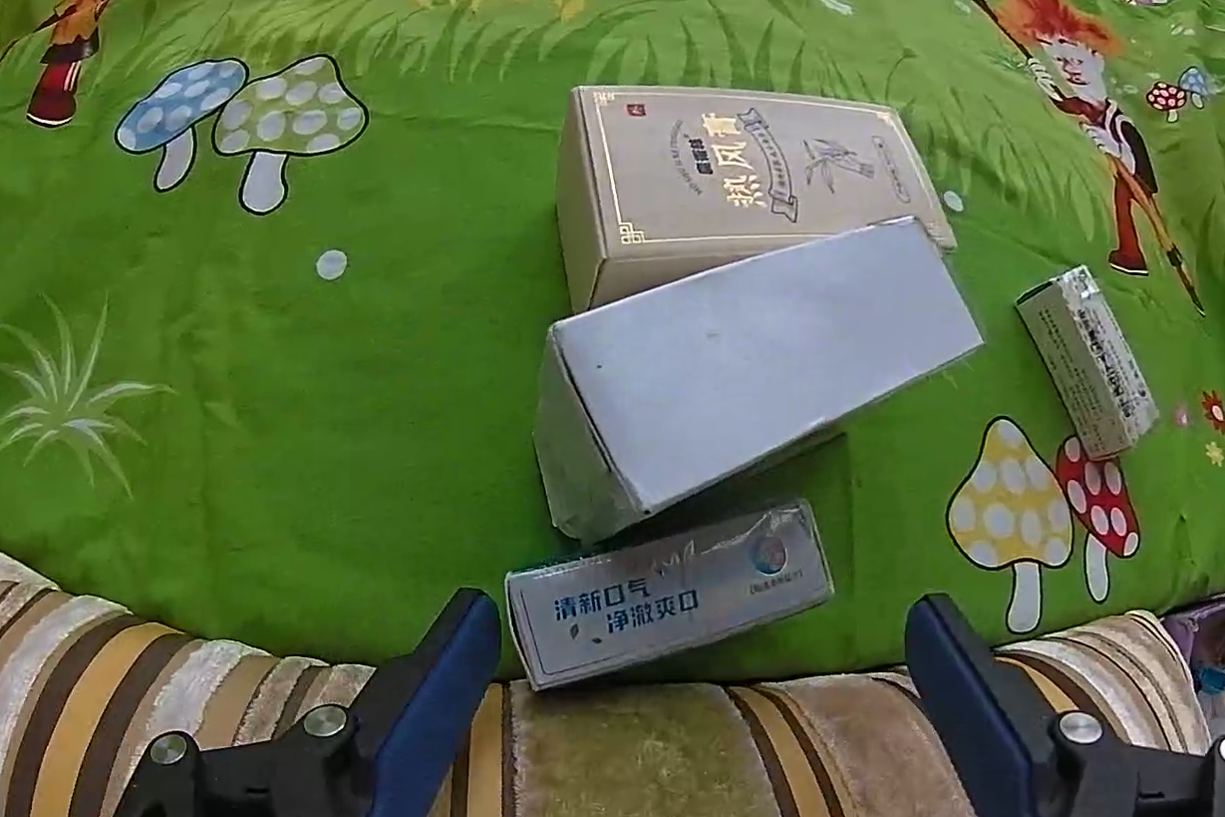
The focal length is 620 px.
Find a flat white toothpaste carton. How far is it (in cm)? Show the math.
Pixel: (669, 607)
Edge pixels: (655, 541), (683, 651)
Apparent size = sqrt((683 - 655)^2 + (651 - 541)^2) = 114 px
Physical size ≈ 2.4 cm
Depth = focal length * physical size / apparent size = 620 * 2.4 / 114 = 13.1 cm
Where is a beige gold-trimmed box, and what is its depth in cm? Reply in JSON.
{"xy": [741, 182], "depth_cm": 13.4}
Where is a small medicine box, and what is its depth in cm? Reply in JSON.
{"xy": [1090, 363], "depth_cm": 20.1}
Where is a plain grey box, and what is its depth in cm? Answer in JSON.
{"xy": [752, 380], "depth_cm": 10.4}
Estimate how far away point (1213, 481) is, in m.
0.244
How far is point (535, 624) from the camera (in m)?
0.114
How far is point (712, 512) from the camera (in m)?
0.137
